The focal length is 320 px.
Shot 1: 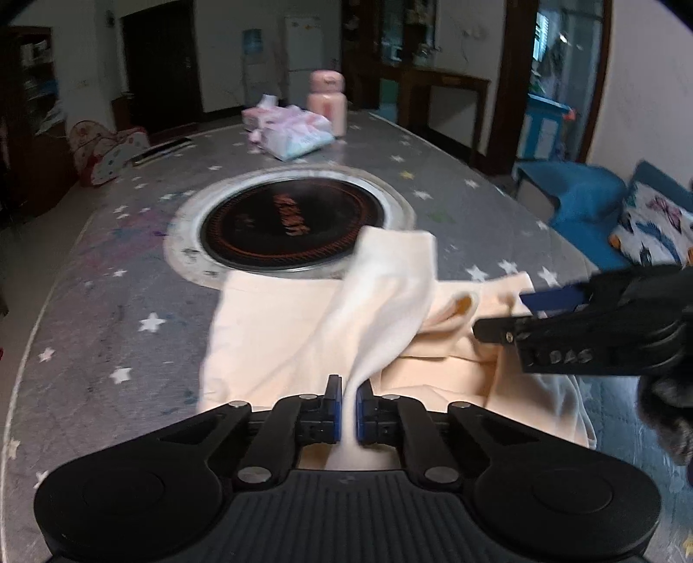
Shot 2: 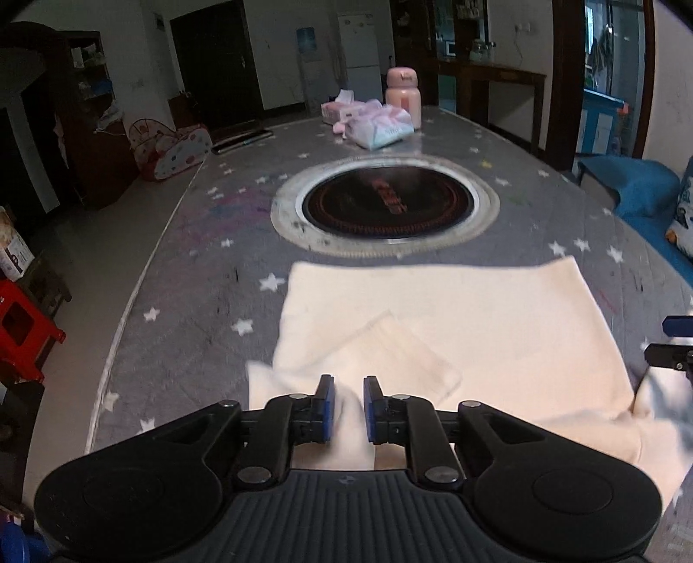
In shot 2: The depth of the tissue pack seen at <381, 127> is 53.9 cm.
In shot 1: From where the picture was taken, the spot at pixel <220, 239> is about 35.2 cm away.
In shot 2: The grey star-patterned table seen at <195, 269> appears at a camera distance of 34.7 cm.
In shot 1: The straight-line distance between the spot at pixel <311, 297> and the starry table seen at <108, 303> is 21.9 cm.
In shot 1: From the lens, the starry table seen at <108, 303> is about 26.8 cm away.
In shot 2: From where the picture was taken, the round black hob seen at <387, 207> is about 40.1 cm away.
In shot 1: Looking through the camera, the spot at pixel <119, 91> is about 262.7 cm away.
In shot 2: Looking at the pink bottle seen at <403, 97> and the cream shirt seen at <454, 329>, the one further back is the pink bottle.
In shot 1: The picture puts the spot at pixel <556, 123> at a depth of 229.1 cm.
